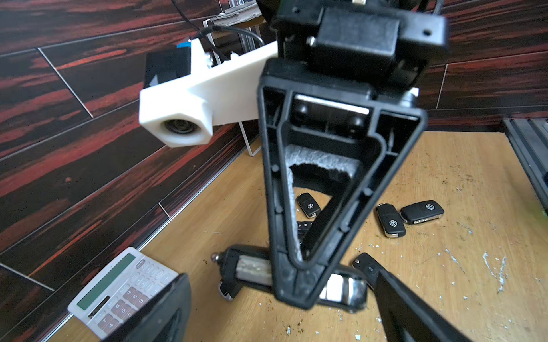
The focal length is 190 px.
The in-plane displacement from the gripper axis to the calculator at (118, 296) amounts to 28.9 centimetres left and 25.0 centimetres down.
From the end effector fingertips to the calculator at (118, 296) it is 41.0 centimetres.
